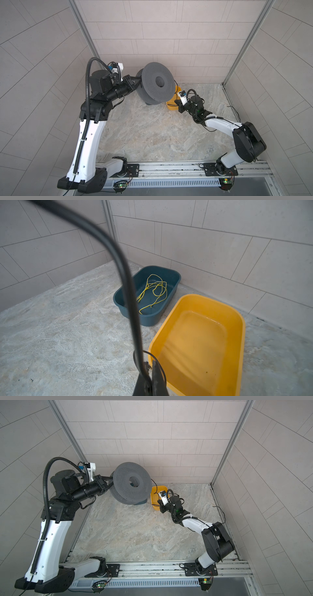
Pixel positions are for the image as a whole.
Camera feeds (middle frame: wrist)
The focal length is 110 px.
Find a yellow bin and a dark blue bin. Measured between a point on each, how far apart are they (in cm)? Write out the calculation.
Yellow bin: at (199, 344), depth ≈ 29.5 cm
Dark blue bin: at (152, 320), depth ≈ 31.1 cm
Difference in the image plane ≈ 13.9 cm
Depth difference = 31.1 − 29.5 = 1.6 cm
Straight-line distance = √(difference in the image plane² + depth difference²) = √(13.9² + 1.6²) = 14.0 cm
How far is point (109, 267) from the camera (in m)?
0.607
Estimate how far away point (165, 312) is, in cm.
37.7
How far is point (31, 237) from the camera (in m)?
0.441
